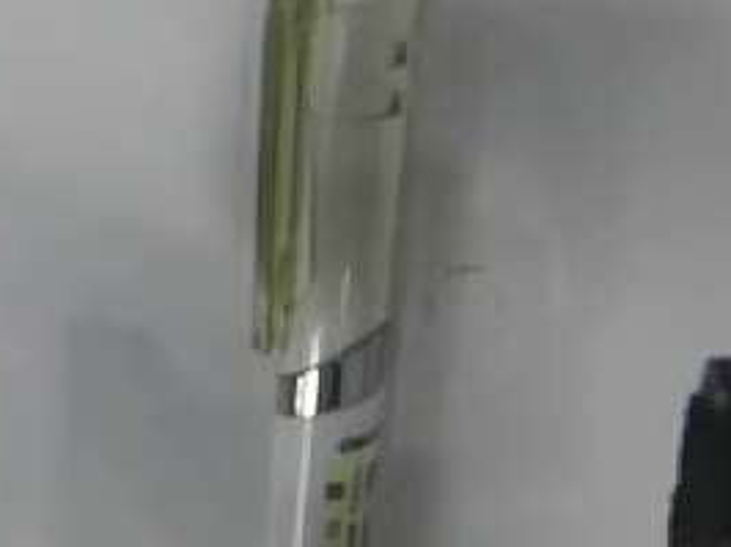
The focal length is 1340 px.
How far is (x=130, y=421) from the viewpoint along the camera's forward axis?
6.18 inches

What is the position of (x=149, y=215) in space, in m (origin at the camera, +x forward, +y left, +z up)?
(0.147, 0.024, 0.006)

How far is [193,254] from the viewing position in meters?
0.15

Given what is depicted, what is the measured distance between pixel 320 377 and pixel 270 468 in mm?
20

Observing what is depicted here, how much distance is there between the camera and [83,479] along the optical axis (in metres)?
0.16

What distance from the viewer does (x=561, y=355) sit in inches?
5.99

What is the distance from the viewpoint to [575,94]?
140 mm

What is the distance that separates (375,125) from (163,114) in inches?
0.98

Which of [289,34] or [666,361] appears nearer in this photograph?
[289,34]

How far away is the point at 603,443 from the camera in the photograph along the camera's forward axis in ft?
0.51

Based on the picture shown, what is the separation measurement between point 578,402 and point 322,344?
0.104 feet

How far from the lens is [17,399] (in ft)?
0.51

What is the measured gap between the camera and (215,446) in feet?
0.52

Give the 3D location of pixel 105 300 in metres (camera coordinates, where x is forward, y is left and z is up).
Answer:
(0.151, 0.029, -0.003)

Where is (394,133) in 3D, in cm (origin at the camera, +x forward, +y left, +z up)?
(13.4, -0.3, 1.4)

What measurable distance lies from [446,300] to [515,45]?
0.097ft

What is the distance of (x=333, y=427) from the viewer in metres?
0.14

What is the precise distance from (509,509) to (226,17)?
0.214 feet
